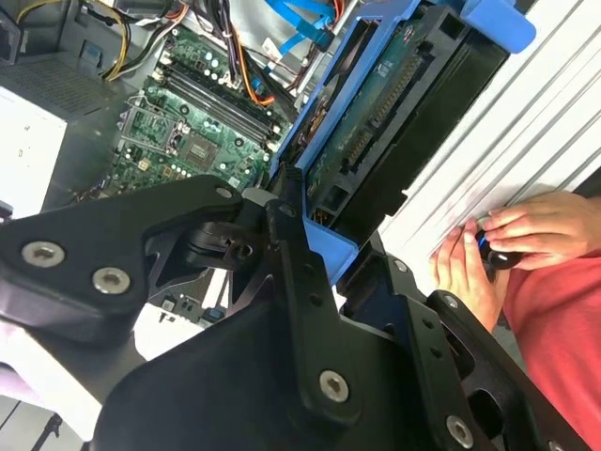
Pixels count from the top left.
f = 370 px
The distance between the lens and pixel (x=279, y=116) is 45cm.
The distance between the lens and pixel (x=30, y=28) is 37cm.
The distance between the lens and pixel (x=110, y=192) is 50cm.
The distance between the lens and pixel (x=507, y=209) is 49cm.
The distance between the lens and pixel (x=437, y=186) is 51cm.
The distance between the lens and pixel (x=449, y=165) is 49cm.
